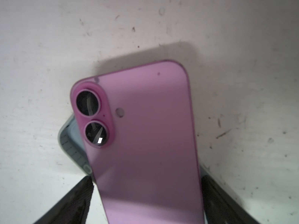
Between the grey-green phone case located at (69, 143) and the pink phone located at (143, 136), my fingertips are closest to the pink phone.
